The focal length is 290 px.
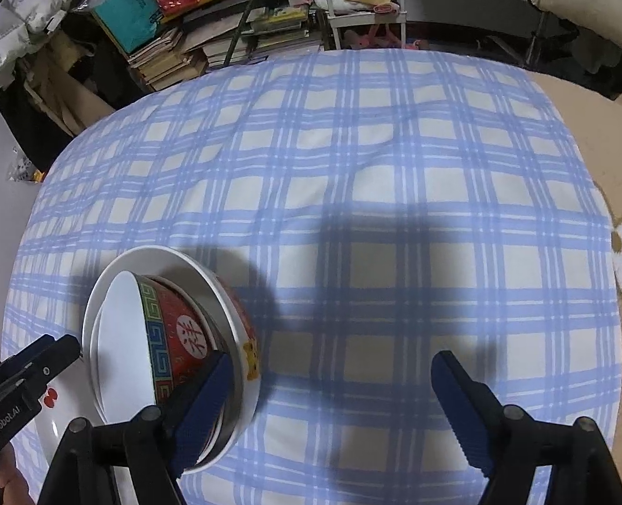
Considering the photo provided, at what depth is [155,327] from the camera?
10.6 cm

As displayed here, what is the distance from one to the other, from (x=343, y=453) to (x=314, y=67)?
1.140ft

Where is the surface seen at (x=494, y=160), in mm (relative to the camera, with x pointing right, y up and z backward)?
(135, 72, -176)

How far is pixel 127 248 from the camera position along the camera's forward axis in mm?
230

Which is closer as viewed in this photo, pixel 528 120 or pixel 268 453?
pixel 268 453

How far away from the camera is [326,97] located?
24.4cm

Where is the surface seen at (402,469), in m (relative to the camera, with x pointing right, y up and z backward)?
(0.052, -0.126, -0.127)

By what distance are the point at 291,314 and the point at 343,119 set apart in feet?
0.55

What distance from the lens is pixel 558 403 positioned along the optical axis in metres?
0.11

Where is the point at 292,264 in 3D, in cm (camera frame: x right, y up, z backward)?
(-1.2, -0.8, -19.0)

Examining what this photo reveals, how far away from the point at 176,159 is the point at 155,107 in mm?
150

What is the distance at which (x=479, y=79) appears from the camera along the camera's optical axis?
0.22 m

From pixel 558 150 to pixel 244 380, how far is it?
0.29m

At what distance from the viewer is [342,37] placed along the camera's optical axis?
809 mm

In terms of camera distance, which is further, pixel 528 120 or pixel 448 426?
pixel 528 120

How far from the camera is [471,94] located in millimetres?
209

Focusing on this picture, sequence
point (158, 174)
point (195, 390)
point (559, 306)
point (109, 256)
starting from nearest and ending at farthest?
point (195, 390) → point (559, 306) → point (109, 256) → point (158, 174)

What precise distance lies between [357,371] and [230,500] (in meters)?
0.14

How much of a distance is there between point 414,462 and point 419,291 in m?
0.10

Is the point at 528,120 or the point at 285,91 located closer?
the point at 528,120

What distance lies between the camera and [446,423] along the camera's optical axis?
130 mm

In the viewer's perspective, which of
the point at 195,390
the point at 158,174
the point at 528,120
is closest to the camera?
the point at 195,390

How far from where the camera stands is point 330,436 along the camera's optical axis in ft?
0.48
